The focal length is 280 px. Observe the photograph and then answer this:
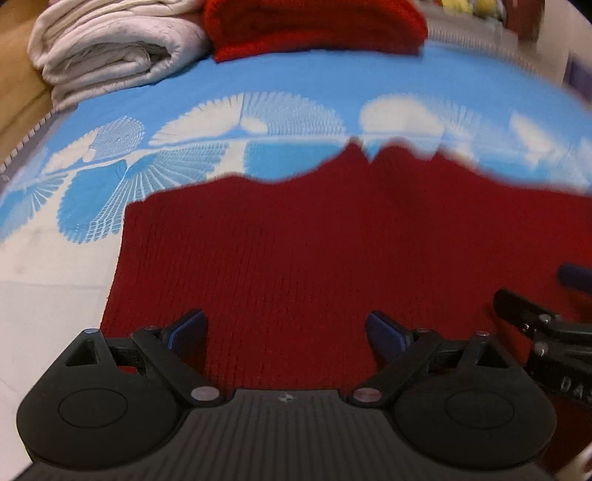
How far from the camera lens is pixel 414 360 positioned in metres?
0.076

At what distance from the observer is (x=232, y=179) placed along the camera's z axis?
234 mm

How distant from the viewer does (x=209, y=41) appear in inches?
22.33

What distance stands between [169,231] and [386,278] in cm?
17.2

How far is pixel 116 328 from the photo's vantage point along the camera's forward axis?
16.1 centimetres

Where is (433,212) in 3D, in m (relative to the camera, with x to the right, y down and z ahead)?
(0.121, -0.029, 0.206)

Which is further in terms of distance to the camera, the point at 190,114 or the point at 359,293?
the point at 190,114

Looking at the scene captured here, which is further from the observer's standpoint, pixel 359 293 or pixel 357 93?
pixel 357 93

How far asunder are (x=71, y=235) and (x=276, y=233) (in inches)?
10.28

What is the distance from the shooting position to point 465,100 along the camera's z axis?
404 mm

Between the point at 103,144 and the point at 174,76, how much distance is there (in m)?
0.300

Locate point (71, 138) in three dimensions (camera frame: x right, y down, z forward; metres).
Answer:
(-0.479, -0.240, 0.436)

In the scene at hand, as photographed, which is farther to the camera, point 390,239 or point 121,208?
point 121,208

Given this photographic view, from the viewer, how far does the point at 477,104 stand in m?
0.396

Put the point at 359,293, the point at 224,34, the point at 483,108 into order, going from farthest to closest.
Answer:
the point at 224,34, the point at 483,108, the point at 359,293

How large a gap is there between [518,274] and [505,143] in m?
0.281

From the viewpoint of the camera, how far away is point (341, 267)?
19.2 cm

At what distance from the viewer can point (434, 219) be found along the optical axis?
0.666ft

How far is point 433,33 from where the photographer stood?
78.2cm

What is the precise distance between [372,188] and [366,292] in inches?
3.66

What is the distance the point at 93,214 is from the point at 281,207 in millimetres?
241

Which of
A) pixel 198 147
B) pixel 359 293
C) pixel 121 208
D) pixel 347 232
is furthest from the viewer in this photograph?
pixel 198 147

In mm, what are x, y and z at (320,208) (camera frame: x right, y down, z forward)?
(26, -31, 217)
